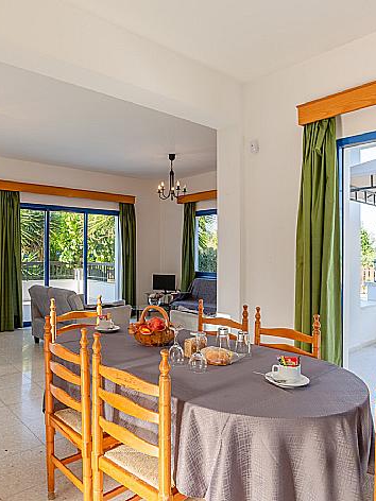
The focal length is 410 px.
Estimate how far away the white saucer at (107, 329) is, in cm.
285.4
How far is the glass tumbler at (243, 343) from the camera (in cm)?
229.3
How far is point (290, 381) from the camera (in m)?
1.731
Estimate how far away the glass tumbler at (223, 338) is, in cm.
223.0
